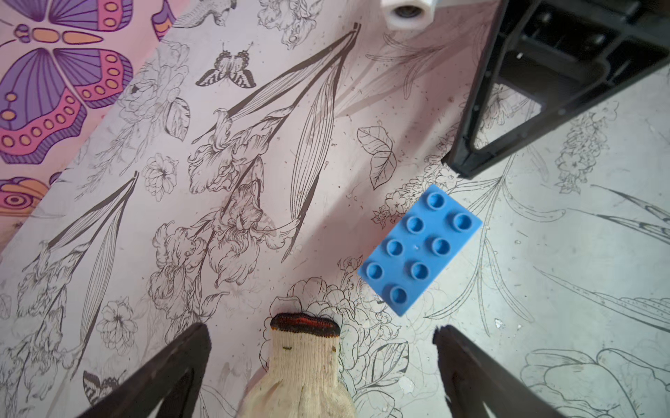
Which direction should a lid resting on the beige glove be shifted in the image to cover the blue brick @ x=436, y=228 instead, left or right?
right
Would light from a torch held at the blue brick @ x=436, y=228 have to travel right or left across the picture to reach the beige glove?
left
Treated as a south-up map, would the beige glove lie to the north of the blue brick @ x=436, y=228?
yes
A gripper starting at the camera moves straight at a fixed speed. Which of the blue brick @ x=436, y=228 or the beige glove takes less time to reach?
the blue brick
In a depth map coloured red for near and blue for far, would the blue brick @ x=436, y=228 be redder than the beige glove?
yes
If a waterline drawn on the image rose steadily from its bottom edge, which of the beige glove or the blue brick @ x=436, y=228 would it reach last?
the blue brick
